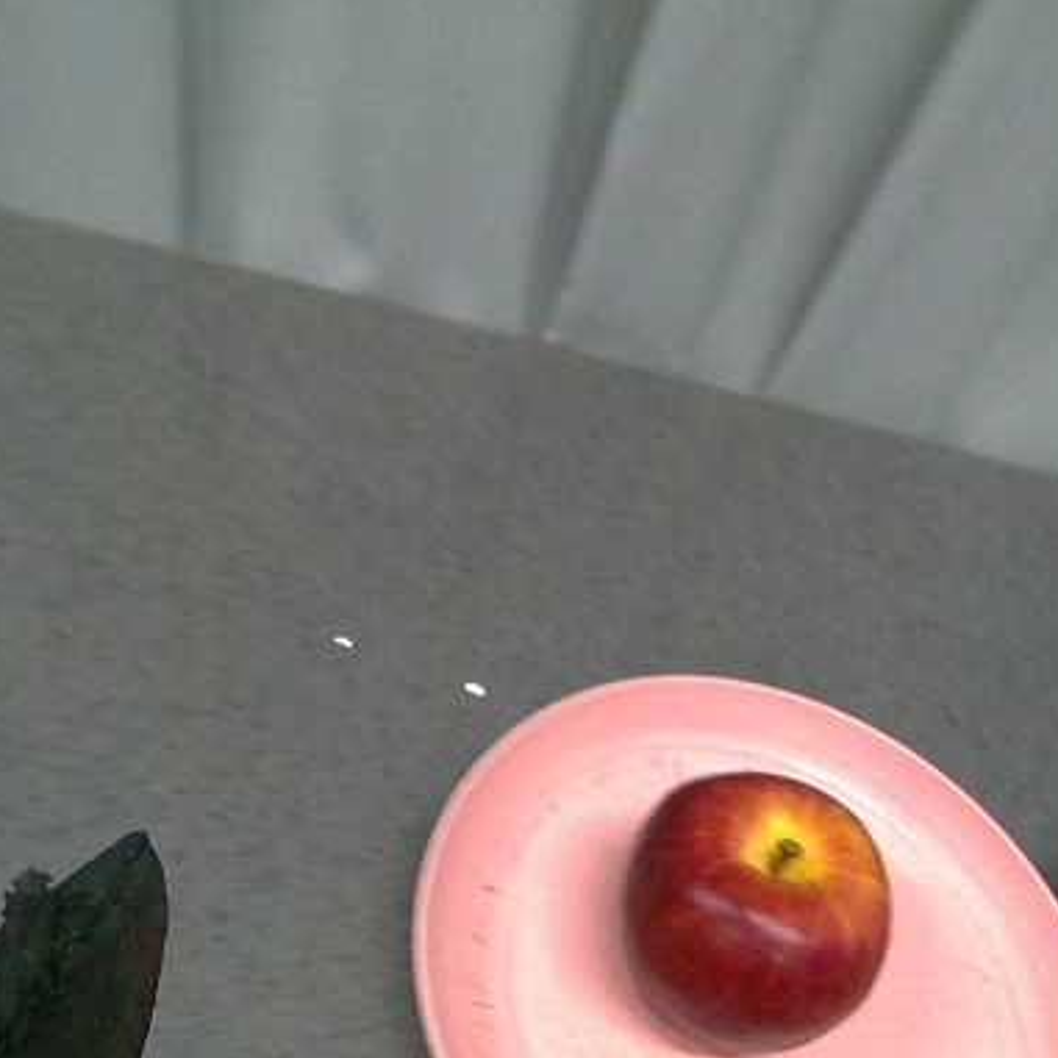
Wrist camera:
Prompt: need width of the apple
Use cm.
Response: 7.2

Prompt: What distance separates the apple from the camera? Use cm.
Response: 29.8

